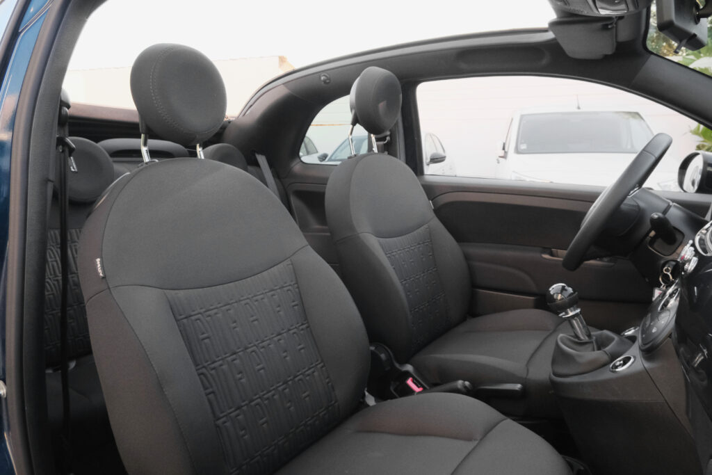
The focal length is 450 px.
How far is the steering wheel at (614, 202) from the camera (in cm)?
107.6
